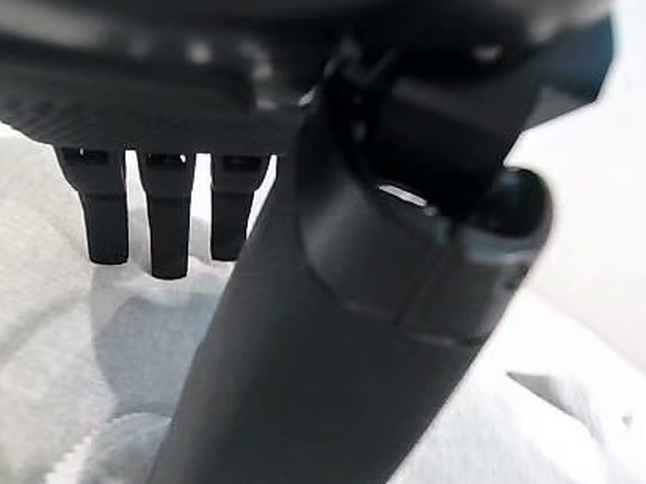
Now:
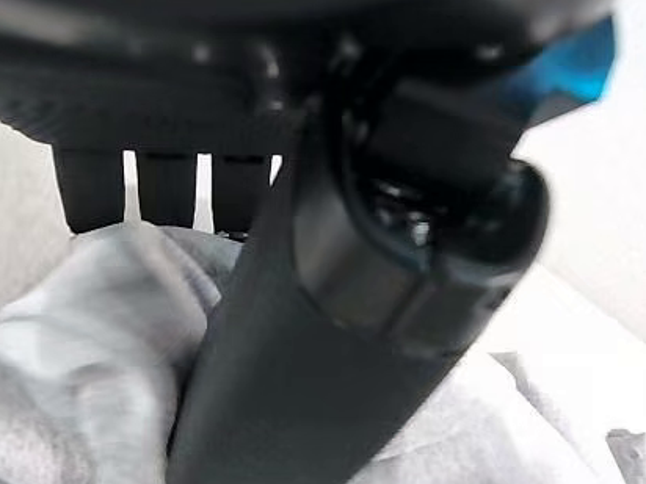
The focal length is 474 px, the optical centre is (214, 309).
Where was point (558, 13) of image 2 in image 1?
on the gripper
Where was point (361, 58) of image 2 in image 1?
on the gripper
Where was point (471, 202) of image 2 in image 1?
on the gripper
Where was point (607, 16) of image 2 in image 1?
on the gripper
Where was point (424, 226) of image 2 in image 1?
on the gripper
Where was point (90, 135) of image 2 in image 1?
on the gripper
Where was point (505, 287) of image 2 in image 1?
on the gripper
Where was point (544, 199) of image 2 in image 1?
on the gripper
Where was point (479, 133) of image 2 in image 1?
on the gripper
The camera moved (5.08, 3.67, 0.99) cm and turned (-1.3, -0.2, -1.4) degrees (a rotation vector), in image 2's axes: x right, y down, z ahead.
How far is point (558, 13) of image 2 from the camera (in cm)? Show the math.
Same point in image 1: it moves with the camera, so can't triangulate
Depth by eye ≈ 4.8 cm
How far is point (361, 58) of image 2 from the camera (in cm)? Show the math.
Same point in image 1: it moves with the camera, so can't triangulate
Depth by eye ≈ 5.2 cm
